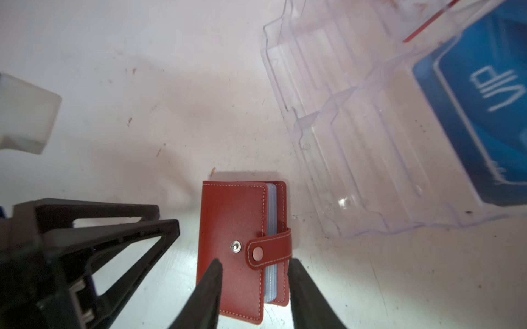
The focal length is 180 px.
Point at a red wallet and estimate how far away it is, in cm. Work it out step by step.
Location: (233, 220)
Opposite edges: (198, 248), (291, 254)
Apparent size = √((291 - 198)² + (254 - 248)²) = 93 px
Physical size ≈ 8.3 cm
Distance from the camera = focal length · physical size / apparent size = 180 · 8.3 / 93 = 16.1 cm
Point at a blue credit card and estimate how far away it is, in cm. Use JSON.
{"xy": [471, 77], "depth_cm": 9.7}
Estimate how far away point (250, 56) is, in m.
0.214
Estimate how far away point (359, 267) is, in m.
0.164
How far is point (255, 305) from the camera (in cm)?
14.6
